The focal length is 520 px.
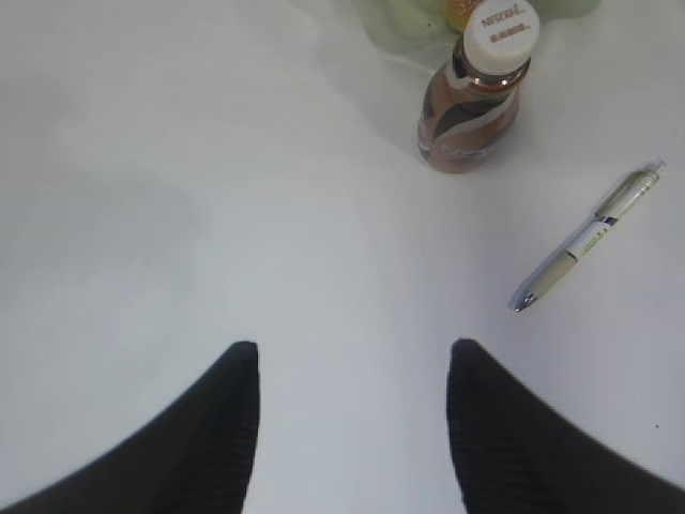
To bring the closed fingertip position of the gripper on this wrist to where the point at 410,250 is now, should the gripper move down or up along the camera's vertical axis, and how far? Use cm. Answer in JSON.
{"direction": "up", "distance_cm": 2.4}

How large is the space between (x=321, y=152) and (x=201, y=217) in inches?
4.10

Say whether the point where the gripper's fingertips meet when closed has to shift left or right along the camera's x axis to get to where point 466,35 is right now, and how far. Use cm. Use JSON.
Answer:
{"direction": "right", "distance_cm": 5.4}

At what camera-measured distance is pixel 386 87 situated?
1.324ft

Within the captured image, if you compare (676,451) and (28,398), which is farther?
(28,398)

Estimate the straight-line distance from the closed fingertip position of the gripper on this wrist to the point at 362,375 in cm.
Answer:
26.7

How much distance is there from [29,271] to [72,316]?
49 millimetres

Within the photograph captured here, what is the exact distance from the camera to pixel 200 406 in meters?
0.089

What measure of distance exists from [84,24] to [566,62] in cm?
37.9

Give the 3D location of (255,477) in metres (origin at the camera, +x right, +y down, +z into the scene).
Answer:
(-0.063, 0.168, 0.376)

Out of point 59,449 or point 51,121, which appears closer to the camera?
point 59,449

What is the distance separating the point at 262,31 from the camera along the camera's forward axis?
41.6cm

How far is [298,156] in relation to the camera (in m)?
0.402

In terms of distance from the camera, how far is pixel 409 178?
15.52 inches

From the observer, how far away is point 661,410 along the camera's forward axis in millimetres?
364

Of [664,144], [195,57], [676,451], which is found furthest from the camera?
[195,57]

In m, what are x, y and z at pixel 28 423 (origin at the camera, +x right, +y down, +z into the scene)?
(-0.232, 0.135, 0.391)

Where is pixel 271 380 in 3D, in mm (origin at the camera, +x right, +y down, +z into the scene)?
(-52, 102, 383)

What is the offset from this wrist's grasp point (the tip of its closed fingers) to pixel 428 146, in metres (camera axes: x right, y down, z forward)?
(0.055, -0.095, 0.235)

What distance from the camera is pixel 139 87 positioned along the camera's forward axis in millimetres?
417

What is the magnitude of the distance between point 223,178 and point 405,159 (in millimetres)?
140

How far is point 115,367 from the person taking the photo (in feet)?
1.285

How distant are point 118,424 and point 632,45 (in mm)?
471

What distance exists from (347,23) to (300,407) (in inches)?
11.54

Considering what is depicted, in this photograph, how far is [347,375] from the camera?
38.0 centimetres

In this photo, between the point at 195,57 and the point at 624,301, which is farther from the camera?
the point at 195,57

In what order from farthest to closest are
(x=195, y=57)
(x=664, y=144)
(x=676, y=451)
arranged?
1. (x=195, y=57)
2. (x=664, y=144)
3. (x=676, y=451)
